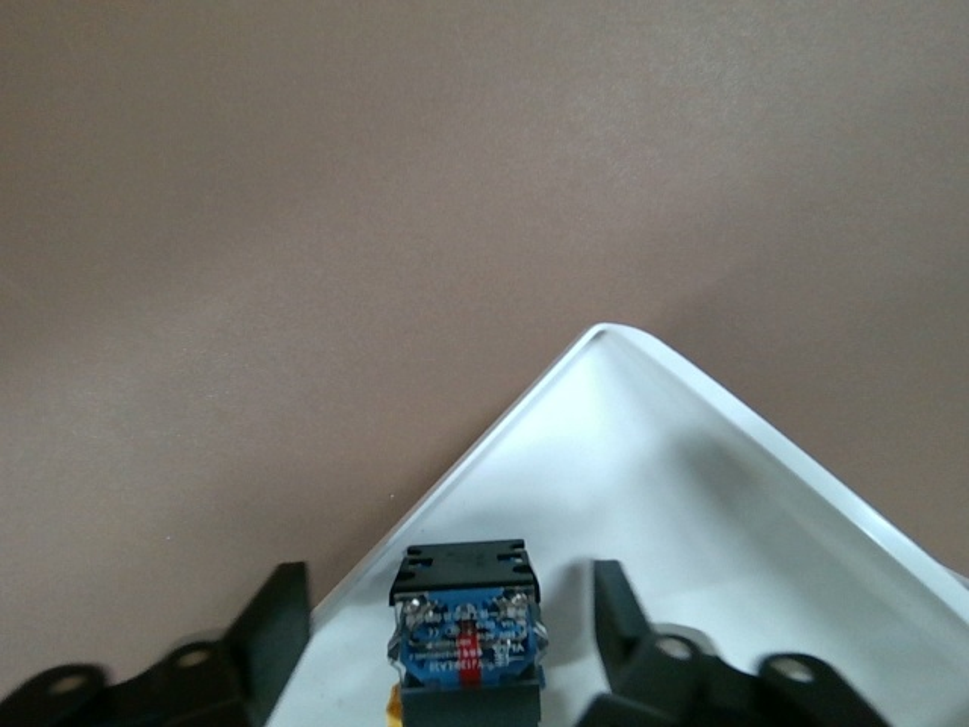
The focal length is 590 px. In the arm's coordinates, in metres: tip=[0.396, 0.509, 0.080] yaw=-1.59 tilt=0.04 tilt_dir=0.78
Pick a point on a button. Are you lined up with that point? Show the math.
Button: at (462, 638)
Spot straight below the gripper: (449, 579)
Offset right in the image: about 0.005 m
Offset up in the image: about -0.001 m
Image right, in the arm's axes = (cos(yaw), sin(yaw)) = (cos(-1.59), sin(-1.59)) = (-0.019, -1.000)
Image up, in the arm's axes = (-sin(yaw), cos(yaw)) = (1.000, -0.019)
Move = offset right * image right + offset up * image up = 0.005 * (-0.019, -1.000) + (-0.001) * (1.000, -0.019) = (-0.001, -0.005) m
New position = tip + move = (0.396, 0.509) + (-0.001, -0.005) = (0.395, 0.504) m
Length of the move = sqrt((-0.001)^2 + (-0.005)^2) = 0.005 m
Lined up (within 0.02 m)? 0.005 < 0.02, so yes
